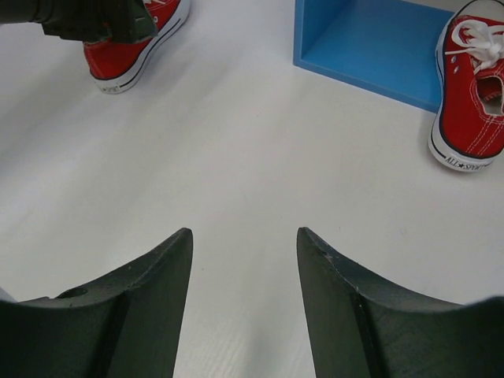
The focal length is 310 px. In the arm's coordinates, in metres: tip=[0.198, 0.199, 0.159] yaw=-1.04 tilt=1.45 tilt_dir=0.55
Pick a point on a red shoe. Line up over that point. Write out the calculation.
Red shoe: at (118, 64)
Spot straight below the gripper: (260, 305)
Offset right in the picture ≈ -0.185 m
Offset up in the picture ≈ 0.301 m
Picture right, in the arm's axes = (cos(yaw), sin(yaw)) = (cos(-1.04), sin(-1.04)) = (0.506, -0.862)
Picture up, in the arm's axes = (-sin(yaw), cos(yaw)) = (0.862, 0.506)
Move = offset right · picture right + offset up · picture up = -0.185 · (0.506, -0.862) + 0.301 · (0.862, 0.506) = (0.166, 0.312) m
Goal = tip + move = (0.198, 0.199) + (0.166, 0.312) = (0.364, 0.511) m
Distance to move = √(0.166² + 0.312²) = 0.353 m
Lined up before the move (within 0.02 m)? 0.353 ≥ 0.02, so no
